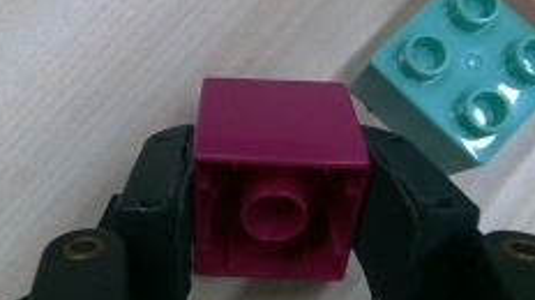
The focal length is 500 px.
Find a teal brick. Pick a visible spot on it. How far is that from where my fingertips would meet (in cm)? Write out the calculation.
Where the fingertips would meet: at (272, 176), depth: about 11.4 cm
Teal brick: at (462, 75), depth: about 10.3 cm
Forward = object depth - fingertip depth = 10.3 - 11.4 = -1.1 cm
Right of the fingertips: about 3.8 cm
Down from the fingertips: about -2.2 cm
Distance = sqrt(forward^2 + right^2 + down^2) = sqrt((-1.1)^2 + 3.8^2 + (-2.2)^2) = 4.5 cm
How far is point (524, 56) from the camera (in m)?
0.104
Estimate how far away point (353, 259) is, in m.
0.108
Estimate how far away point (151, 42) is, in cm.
12.5
